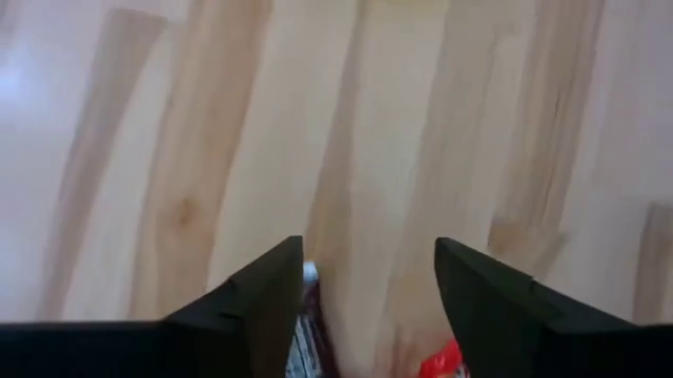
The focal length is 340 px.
camera to the spot at (464, 188) distance pls
I need it in cm.
Answer: About 17.7 cm
Estimate the distance between the camera and the spot at (375, 44). I need it in cm.
Answer: About 17.9 cm
Checking: how far is the spot at (100, 151) from my camera right now? I need it in cm.
Answer: About 17.8 cm
Estimate the distance between the camera and the spot at (503, 240). I need it in cm.
Answer: About 17.7 cm
How far would I have to move to get from the spot at (198, 282) to the spot at (503, 240) in a straight line? I need it in cm.
Answer: About 16.0 cm
depth from camera for the spot at (198, 282)
I need it in cm.
Answer: About 17.7 cm
Depth estimate for the spot at (517, 238), please. I need it in cm.
Answer: About 17.7 cm
How far does the spot at (464, 188) sit from the spot at (280, 114)? I need it in cm.
Answer: About 10.3 cm
